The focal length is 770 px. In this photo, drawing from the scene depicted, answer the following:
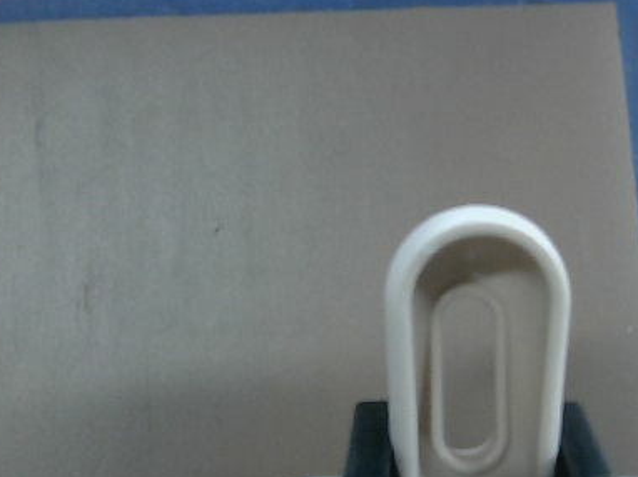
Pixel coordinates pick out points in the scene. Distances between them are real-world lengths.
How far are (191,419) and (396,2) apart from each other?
0.468ft

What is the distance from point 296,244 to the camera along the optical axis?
0.234 m

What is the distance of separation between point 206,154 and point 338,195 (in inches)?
1.64

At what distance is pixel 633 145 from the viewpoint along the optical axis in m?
0.235

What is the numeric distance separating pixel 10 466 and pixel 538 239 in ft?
0.548

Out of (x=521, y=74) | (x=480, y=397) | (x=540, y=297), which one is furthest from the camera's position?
(x=521, y=74)

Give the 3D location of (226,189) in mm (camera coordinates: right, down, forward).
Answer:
(-28, -15, 238)

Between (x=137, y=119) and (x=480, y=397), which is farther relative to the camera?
(x=137, y=119)

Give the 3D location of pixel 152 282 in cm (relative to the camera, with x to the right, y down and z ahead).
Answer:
(-4.8, 1.3, 23.4)

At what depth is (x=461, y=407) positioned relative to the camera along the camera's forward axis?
0.722 feet

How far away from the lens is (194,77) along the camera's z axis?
0.245 meters

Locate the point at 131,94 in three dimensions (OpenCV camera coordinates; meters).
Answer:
(-0.056, -0.044, 0.245)

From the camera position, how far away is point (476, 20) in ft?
0.803

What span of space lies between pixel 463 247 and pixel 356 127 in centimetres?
10.5

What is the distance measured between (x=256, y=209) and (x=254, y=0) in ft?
0.219

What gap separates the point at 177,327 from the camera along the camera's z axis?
0.760 ft

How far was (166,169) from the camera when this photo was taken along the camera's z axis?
24.0cm

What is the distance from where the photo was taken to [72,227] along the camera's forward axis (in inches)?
9.39

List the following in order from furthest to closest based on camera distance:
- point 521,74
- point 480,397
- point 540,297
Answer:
point 521,74, point 480,397, point 540,297

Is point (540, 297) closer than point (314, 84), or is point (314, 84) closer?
point (540, 297)

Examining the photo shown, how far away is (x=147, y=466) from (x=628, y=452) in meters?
0.140

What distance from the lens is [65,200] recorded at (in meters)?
0.240

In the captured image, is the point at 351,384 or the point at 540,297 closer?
the point at 540,297
